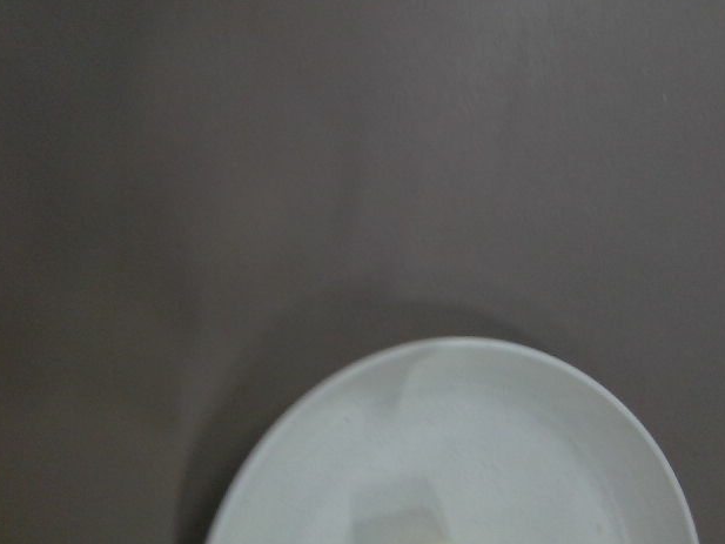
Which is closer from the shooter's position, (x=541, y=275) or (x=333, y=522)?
(x=333, y=522)

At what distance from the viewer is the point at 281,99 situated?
22.5 cm

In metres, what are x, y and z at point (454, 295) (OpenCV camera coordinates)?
(0.039, 0.010, 0.233)

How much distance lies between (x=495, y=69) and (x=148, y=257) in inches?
6.61

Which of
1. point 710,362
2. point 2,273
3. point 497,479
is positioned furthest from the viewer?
point 710,362

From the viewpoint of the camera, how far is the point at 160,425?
207 millimetres

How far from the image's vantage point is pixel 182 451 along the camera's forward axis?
0.207m

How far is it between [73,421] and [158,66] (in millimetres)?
140

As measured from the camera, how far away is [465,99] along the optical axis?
0.787 ft

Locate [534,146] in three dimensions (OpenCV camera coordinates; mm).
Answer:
(77, -56, 244)

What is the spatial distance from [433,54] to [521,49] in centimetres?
4.2

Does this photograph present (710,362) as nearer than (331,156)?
No

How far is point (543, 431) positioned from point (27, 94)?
24.3 centimetres

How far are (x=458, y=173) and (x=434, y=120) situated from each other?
25mm

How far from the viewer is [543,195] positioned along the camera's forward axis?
243 millimetres

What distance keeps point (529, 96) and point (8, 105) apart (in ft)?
0.696

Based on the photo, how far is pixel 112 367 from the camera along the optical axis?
20.5cm

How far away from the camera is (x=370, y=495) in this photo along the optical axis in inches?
8.53

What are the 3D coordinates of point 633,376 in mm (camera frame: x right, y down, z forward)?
(122, 47, 244)

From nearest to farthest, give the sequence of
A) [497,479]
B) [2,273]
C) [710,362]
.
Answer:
[2,273] < [497,479] < [710,362]

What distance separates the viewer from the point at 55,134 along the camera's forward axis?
20.8cm

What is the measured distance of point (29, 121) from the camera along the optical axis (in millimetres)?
206
